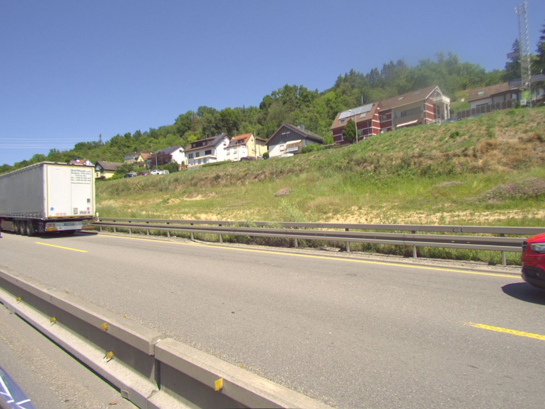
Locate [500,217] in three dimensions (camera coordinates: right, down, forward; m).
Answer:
(8.60, 0.50, 13.03)

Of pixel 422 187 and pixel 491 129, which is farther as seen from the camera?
pixel 491 129

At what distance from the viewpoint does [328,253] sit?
34.1ft

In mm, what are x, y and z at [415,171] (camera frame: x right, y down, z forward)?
(11673, -2628, 27958)

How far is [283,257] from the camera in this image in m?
10.0

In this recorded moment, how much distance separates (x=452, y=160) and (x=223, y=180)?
1624 inches

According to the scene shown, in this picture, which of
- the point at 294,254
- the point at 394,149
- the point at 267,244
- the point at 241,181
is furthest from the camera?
the point at 241,181

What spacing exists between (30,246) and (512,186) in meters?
22.8

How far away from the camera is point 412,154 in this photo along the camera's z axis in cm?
3072

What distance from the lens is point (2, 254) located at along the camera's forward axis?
11.8 m

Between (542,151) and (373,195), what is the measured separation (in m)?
12.9

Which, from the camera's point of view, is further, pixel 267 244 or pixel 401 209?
pixel 401 209

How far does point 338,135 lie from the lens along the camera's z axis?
69.7 m

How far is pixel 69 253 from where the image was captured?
457 inches

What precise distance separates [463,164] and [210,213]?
68.9 feet

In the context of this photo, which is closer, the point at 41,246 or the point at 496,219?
the point at 496,219

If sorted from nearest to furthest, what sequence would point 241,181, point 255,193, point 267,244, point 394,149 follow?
point 267,244 < point 394,149 < point 255,193 < point 241,181

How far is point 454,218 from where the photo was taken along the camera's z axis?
40.8ft

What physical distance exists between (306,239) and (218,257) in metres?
2.90

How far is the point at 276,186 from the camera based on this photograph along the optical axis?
1789 inches

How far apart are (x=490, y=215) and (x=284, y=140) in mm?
68011

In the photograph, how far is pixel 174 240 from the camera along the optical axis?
15.7 m

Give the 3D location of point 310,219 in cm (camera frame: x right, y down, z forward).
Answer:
(135, 53, 1219)
